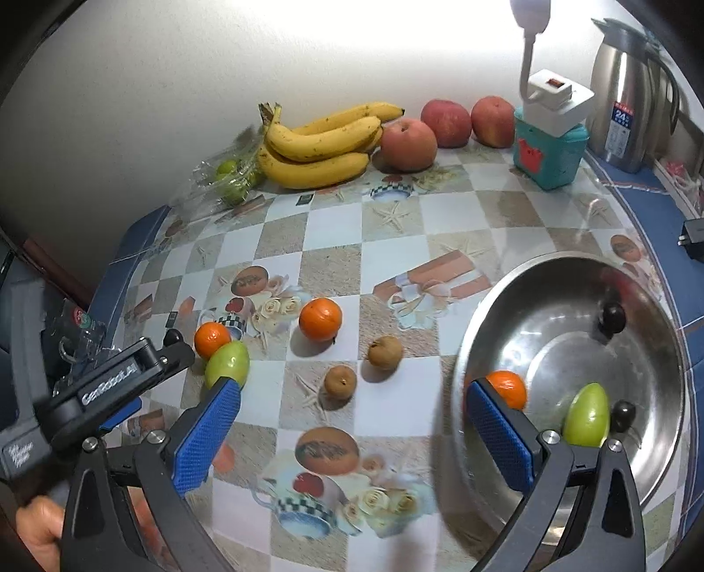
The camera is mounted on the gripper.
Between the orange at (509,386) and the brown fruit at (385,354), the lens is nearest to the orange.
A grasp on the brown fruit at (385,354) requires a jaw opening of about 25 mm.
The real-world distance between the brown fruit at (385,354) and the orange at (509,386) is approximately 90 mm.
